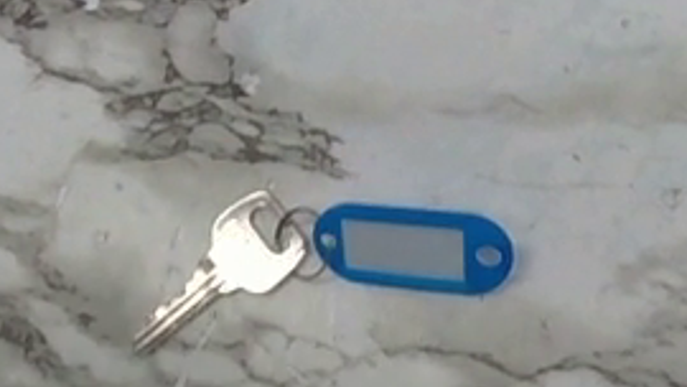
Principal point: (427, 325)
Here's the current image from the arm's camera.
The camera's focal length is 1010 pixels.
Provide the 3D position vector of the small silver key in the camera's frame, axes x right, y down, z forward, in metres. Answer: (-0.048, -0.016, 0.255)
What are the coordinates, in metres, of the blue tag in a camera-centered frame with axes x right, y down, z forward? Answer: (-0.010, -0.019, 0.243)
